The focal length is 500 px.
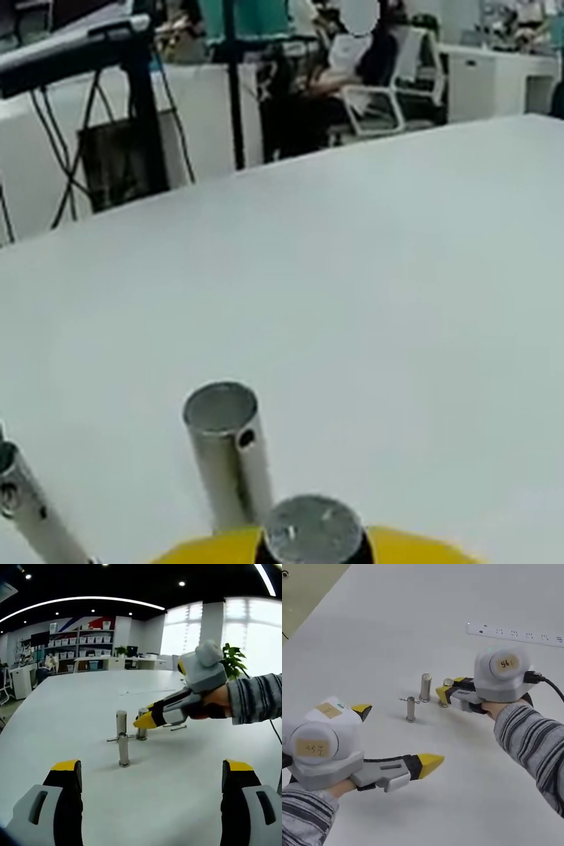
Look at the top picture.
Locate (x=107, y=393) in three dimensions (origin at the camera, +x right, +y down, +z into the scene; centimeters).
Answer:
(-8.4, 5.3, 22.7)

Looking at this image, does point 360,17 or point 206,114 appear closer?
point 206,114

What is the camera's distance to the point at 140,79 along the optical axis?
65.6 centimetres

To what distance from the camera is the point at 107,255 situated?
0.367 m

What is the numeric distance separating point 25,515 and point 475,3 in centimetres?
590.6

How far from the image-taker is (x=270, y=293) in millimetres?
301

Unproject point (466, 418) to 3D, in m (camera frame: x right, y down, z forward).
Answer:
(0.079, 0.058, 0.198)

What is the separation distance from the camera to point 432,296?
28.7 cm

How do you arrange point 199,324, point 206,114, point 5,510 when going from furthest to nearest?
point 206,114 > point 199,324 > point 5,510

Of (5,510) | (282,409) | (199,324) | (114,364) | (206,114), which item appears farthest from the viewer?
(206,114)

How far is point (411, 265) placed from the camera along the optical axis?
1.059 feet

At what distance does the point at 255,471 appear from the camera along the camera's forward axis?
12.9 centimetres

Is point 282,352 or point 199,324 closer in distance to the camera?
point 282,352

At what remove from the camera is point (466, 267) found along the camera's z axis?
0.315m

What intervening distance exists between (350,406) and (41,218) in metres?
1.870

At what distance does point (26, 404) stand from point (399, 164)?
17.45 inches

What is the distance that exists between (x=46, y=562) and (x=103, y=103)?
73.29 inches

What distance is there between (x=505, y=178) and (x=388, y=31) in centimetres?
209.4

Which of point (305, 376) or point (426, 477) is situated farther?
point (305, 376)

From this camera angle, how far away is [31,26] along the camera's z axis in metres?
4.029

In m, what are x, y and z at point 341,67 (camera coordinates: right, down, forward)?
(0.287, -1.059, 2.296)

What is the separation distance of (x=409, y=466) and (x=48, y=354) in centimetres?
19.9

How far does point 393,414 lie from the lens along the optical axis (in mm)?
205
